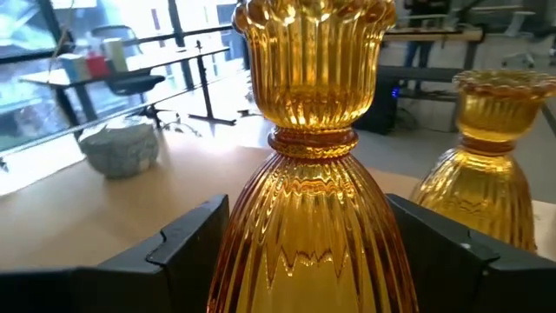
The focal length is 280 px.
Input: Does the amber flask-shaped candle stick holder at (473,188) lie left or right of the jaws?
A. right
B. left
Output: A
Input: Teleop check — nudging the hand 0.06 m forward, would it still be short of the amber flask-shaped candle stick holder at (473,188)?
A. Yes
B. No
Output: B
